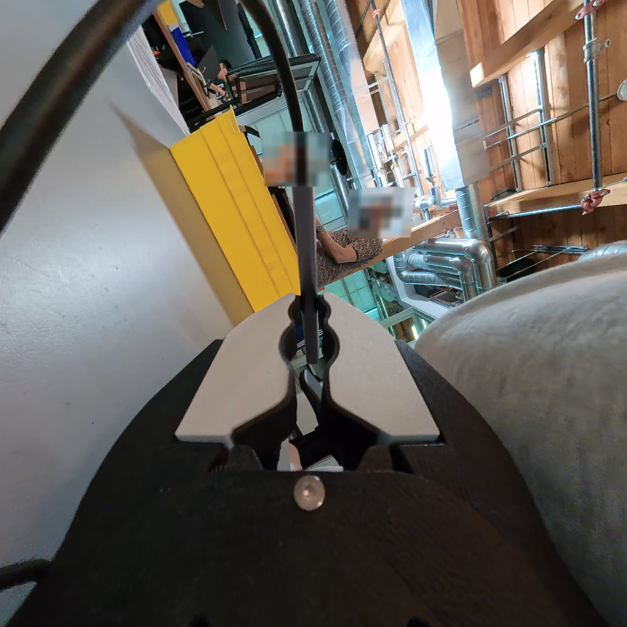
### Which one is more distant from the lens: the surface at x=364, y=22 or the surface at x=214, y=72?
the surface at x=364, y=22

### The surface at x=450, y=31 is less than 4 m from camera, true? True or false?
true

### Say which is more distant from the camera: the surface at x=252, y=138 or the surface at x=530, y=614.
the surface at x=252, y=138

